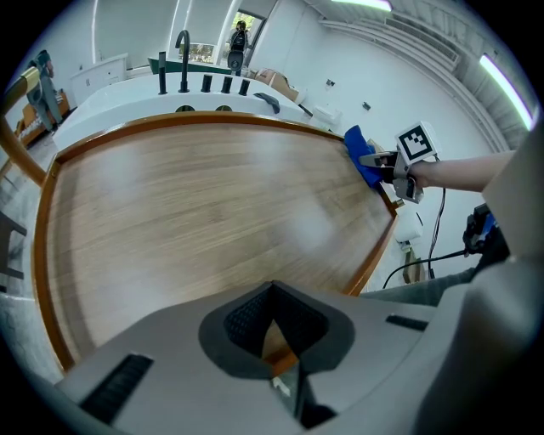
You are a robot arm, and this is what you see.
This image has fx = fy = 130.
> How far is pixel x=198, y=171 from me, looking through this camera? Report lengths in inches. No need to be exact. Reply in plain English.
The range from the camera to pixel x=198, y=171 is 5 inches.
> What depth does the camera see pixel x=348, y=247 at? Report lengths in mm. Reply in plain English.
The estimated depth of pixel x=348, y=247 from the camera is 164 millimetres.
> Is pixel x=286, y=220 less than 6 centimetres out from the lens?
no
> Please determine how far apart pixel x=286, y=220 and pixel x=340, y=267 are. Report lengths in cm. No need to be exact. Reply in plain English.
Straight-line distance, pixel x=286, y=220 to pixel x=340, y=267: 9 centimetres.
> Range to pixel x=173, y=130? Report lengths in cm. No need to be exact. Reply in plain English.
The z-distance from the camera to pixel x=173, y=130 is 13 centimetres.
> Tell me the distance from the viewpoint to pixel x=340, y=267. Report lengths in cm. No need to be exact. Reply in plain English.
The range from the camera to pixel x=340, y=267 is 15 centimetres.
